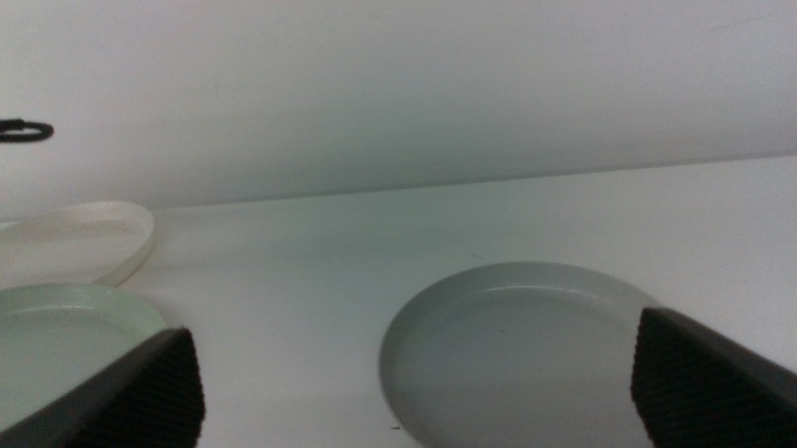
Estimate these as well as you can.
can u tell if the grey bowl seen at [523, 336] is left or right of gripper right
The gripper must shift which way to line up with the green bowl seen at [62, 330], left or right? left
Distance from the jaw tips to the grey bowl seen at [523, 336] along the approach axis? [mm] roughly 230 millimeters
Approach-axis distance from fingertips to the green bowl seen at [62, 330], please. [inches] roughly 10.6 inches
